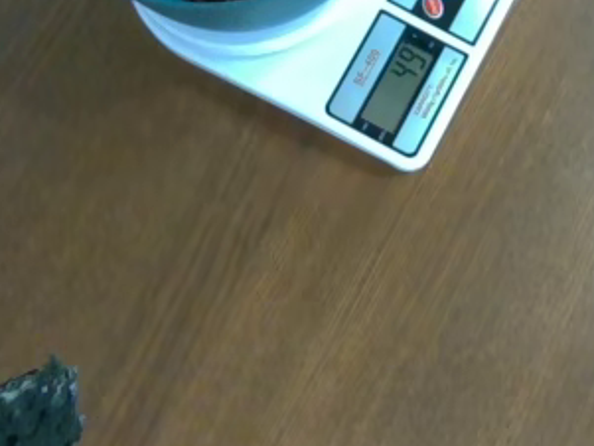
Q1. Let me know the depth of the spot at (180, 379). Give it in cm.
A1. 36.0 centimetres

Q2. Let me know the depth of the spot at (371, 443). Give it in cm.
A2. 33.6 centimetres

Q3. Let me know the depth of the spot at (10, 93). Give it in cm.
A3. 40.7 centimetres

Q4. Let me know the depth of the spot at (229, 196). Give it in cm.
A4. 37.2 centimetres

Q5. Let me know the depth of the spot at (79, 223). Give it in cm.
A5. 38.5 centimetres

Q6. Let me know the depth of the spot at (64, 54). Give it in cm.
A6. 40.6 centimetres

